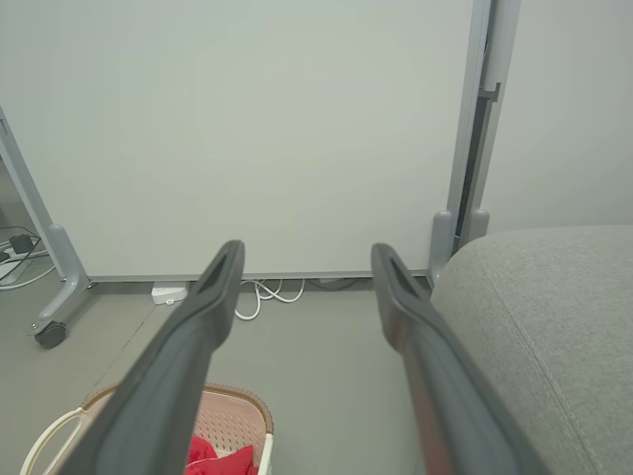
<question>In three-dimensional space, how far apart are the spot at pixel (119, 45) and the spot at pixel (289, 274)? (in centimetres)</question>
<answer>61</answer>
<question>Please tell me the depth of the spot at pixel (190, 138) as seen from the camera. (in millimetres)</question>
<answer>672</answer>
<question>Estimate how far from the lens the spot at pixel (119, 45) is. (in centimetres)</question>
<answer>59</answer>
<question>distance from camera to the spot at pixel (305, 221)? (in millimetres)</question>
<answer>758</answer>
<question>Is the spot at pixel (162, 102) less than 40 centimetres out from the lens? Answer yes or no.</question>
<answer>No</answer>
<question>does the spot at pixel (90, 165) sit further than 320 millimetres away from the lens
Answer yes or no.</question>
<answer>Yes</answer>
